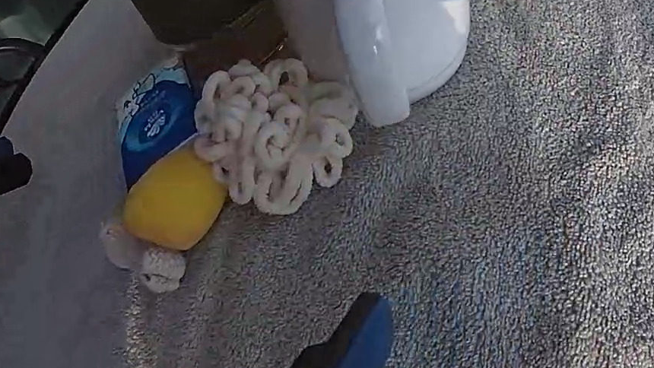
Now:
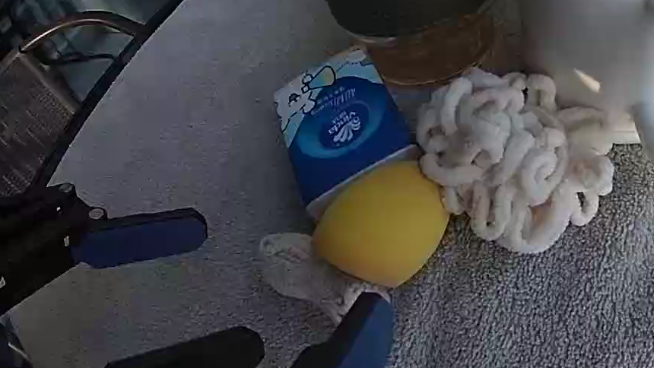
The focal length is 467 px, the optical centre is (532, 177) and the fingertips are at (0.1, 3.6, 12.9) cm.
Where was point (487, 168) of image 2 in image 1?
[235, 143]
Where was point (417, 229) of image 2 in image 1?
[195, 201]
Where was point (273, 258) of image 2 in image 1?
[106, 236]
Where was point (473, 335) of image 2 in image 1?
[243, 288]
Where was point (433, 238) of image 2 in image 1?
[211, 207]
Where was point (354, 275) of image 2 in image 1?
[157, 244]
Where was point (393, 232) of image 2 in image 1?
[173, 205]
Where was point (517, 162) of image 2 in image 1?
[252, 136]
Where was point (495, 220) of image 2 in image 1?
[243, 187]
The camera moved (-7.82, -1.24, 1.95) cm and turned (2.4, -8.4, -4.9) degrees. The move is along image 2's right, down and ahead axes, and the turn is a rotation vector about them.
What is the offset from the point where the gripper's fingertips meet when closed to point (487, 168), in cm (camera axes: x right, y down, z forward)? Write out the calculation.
Same point in image 1: (235, 143)
Lens distortion: too large to triangulate
Estimated depth ~ 15.6 cm
Right of the camera = (x - centre x) * depth / focal length = (487 - 532) * 15.6 / 467 = -1.5 cm
Down from the camera = (y - centre y) * depth / focal length = (168 - 177) * 15.6 / 467 = -0.3 cm
From the fingertips = (right, down, depth) - fingertips = (-1.5, -0.3, 15.6) - (0.1, 3.6, 12.9) = (-1.6, -3.9, 2.7) cm
Between the fingers? no
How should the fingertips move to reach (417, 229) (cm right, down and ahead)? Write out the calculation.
Same point in image 1: (195, 201)
Lens distortion: too large to triangulate
Estimated depth ~ 15.3 cm
Right of the camera = (x - centre x) * depth / focal length = (417 - 532) * 15.3 / 467 = -3.8 cm
Down from the camera = (y - centre y) * depth / focal length = (229 - 177) * 15.3 / 467 = 1.7 cm
From the fingertips = (right, down, depth) - fingertips = (-3.8, 1.7, 15.3) - (0.1, 3.6, 12.9) = (-3.9, -1.9, 2.4) cm
Between the fingers? no
